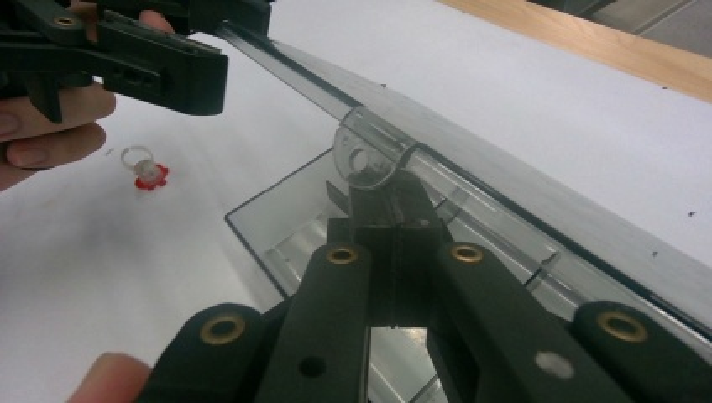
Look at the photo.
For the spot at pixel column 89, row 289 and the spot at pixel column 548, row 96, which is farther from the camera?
the spot at pixel column 548, row 96
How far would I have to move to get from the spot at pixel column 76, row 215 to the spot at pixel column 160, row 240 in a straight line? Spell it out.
eight centimetres
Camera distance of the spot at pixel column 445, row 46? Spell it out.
thirty-five centimetres
